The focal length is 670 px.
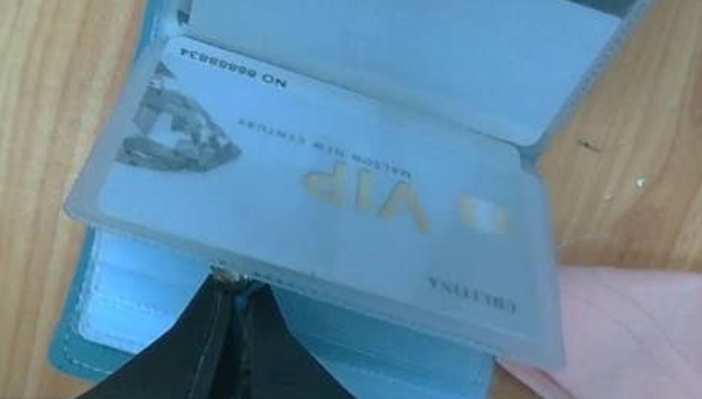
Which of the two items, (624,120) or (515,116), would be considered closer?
(515,116)

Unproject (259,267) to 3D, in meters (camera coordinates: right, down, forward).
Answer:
(-0.017, 0.012, 0.118)

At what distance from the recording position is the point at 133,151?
0.404 ft

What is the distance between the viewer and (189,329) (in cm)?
10.8

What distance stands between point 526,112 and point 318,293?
0.207 feet

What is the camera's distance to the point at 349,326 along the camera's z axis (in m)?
0.13

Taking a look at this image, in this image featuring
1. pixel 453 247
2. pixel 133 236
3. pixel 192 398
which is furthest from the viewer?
pixel 453 247

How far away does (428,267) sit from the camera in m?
0.13

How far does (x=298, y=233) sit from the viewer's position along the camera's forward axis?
0.406ft

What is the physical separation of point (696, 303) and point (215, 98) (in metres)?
0.13

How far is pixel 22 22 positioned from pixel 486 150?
0.371 ft

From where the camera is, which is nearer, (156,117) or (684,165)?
(156,117)

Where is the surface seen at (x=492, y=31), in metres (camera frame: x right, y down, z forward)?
(0.028, -0.034, 0.139)

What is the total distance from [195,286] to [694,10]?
0.14m

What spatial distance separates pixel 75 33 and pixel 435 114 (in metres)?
0.09

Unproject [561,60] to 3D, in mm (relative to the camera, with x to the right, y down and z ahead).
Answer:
(42, -28, 141)

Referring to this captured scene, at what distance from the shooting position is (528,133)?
15.2 centimetres

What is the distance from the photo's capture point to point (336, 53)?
145 mm

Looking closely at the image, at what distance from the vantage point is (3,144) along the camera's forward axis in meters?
0.16

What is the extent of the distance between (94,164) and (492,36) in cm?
8.3

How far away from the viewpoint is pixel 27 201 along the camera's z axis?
16.2 centimetres

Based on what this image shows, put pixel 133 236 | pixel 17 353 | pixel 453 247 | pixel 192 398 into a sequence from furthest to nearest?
pixel 17 353 > pixel 453 247 > pixel 133 236 > pixel 192 398

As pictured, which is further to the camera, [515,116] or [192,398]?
[515,116]
